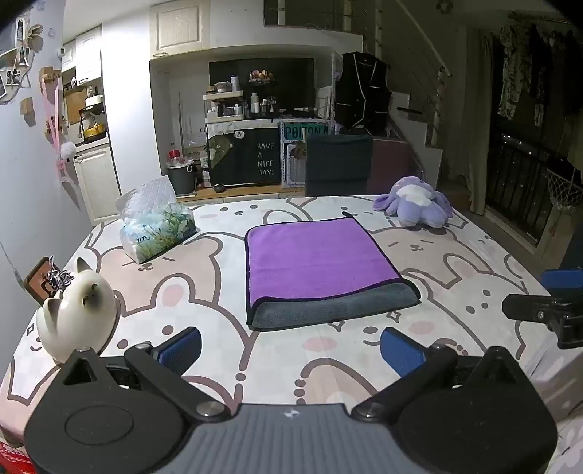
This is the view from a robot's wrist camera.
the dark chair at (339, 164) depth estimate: 54.9 in
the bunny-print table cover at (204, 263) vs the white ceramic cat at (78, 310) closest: the white ceramic cat
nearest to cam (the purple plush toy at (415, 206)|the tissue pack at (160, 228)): the tissue pack
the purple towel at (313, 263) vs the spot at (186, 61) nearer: the purple towel at (313, 263)
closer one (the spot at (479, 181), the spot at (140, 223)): the spot at (140, 223)
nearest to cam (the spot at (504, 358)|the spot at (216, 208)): the spot at (504, 358)
